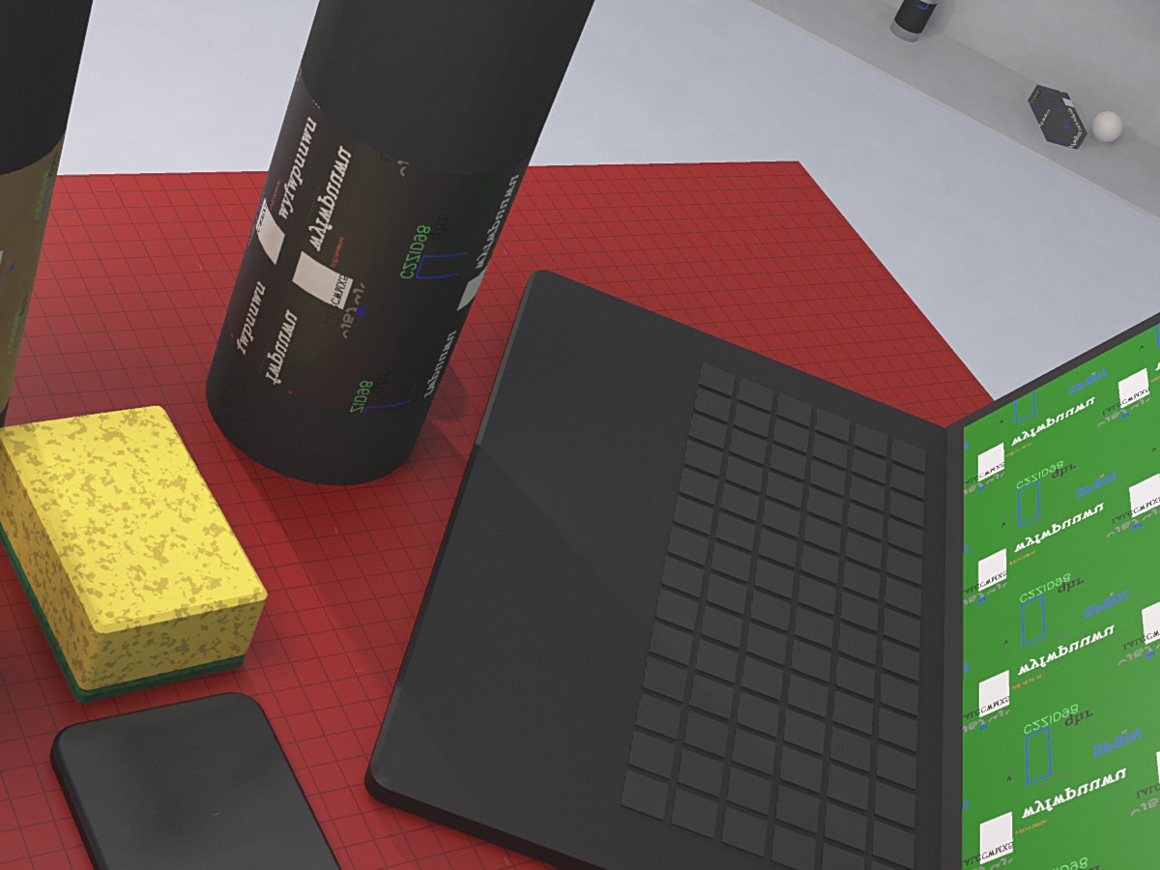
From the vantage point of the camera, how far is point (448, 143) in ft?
2.091

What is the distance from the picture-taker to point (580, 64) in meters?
2.354

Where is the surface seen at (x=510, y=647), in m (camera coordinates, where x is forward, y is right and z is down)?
(0.697, -0.025, 0.078)

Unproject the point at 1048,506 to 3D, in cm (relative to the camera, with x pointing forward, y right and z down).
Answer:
(79.8, 19.6, 3.0)

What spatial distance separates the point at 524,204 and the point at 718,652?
0.954ft

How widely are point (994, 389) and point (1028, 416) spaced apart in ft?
4.336

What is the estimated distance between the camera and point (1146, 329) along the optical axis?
0.838 meters

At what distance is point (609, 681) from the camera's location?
2.303 ft

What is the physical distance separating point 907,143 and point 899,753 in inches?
73.65

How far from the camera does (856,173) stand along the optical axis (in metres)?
2.396

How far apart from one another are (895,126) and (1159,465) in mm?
1819

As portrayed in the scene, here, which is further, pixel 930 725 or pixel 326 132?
pixel 930 725

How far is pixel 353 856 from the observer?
622 millimetres

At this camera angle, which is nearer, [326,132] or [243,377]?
[326,132]

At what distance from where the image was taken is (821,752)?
0.712 metres

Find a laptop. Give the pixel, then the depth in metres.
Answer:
(787, 614), 0.761 metres

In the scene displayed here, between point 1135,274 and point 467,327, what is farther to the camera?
point 1135,274

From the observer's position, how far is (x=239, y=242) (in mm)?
832
